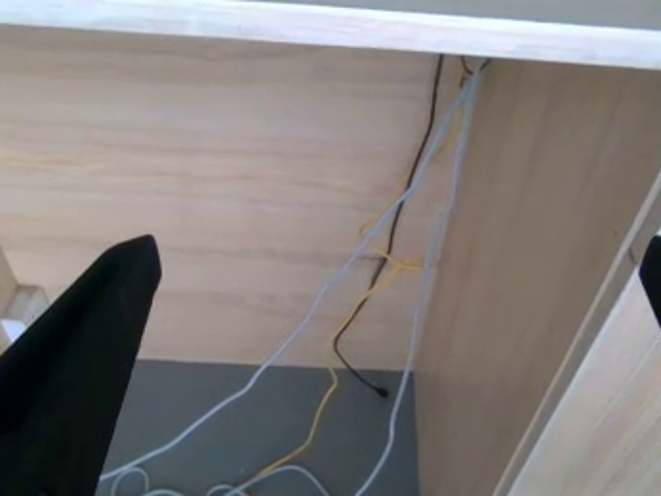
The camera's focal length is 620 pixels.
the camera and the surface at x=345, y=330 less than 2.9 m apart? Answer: yes
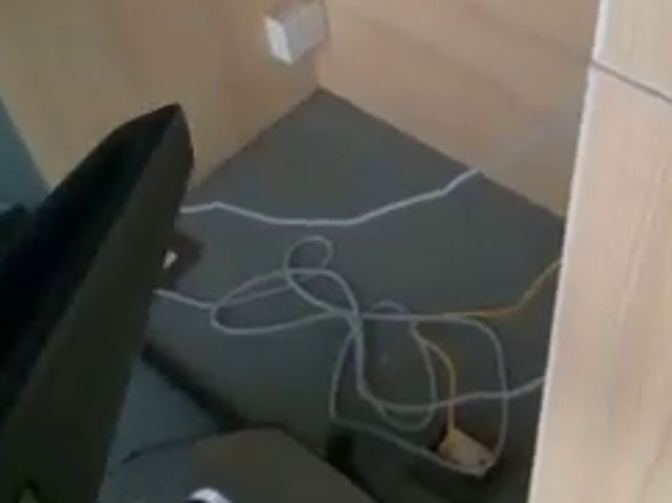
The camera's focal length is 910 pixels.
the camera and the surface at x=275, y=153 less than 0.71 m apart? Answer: no
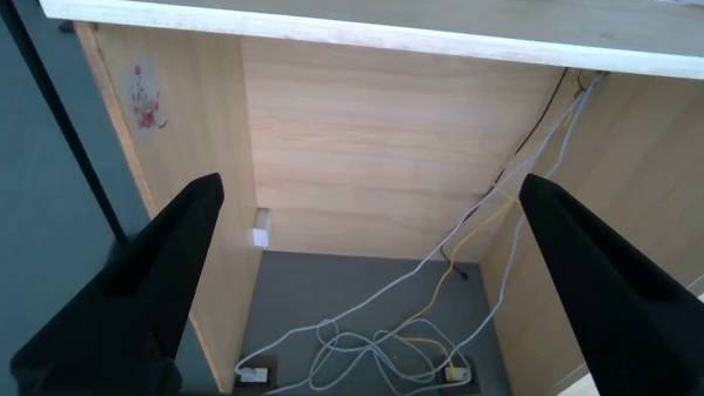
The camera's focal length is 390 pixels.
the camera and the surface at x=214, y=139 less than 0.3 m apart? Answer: no
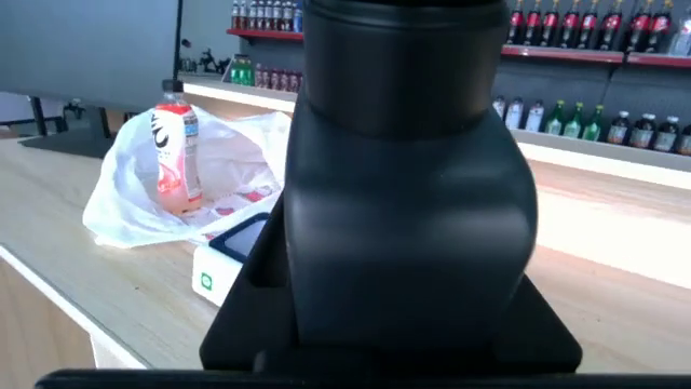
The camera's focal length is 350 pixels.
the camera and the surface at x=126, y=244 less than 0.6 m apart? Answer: yes
